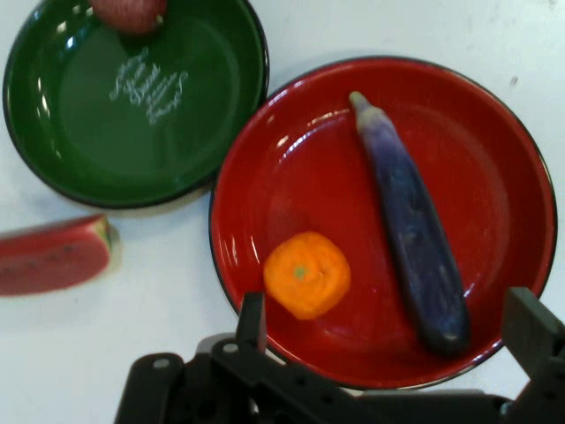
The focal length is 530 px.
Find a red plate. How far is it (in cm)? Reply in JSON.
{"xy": [495, 177], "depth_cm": 40.8}
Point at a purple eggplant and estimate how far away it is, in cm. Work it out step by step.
Position in the image: (412, 231)
Opposite edges: (384, 112), (450, 355)
Size in the image = √((450 − 384)² + (355 − 112)²) = 252 px
Actual size ≈ 18.0 cm
Distance = focal length × actual size / size in the image = 530 × 18.0 / 252 = 37.9 cm
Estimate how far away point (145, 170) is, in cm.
44.9
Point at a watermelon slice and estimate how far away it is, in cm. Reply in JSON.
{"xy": [51, 257], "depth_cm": 37.9}
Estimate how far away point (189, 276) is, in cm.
42.8
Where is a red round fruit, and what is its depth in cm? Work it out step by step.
Position in the image: (131, 13)
Opposite edges: (98, 17), (162, 17)
Size in the image = 162 − 98 = 64 px
Actual size ≈ 5.1 cm
Distance = focal length × actual size / size in the image = 530 × 5.1 / 64 = 42.2 cm
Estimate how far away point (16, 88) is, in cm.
45.1
